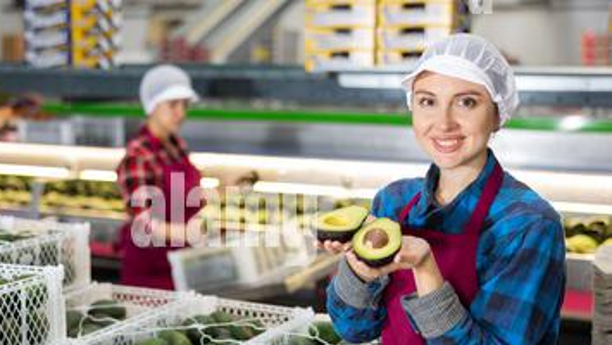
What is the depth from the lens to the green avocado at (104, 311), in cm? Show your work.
Edge pixels: (88, 307), (127, 311)
Physical span parallel to the image plane: about 13.2 cm
Span in the image = sqrt((127 - 88)^2 + (311 - 307)^2) = 39 px
Focal length: about 940 px
Distance = focal length * physical span / span in the image = 940 * 13.2 / 39 = 318.2 cm
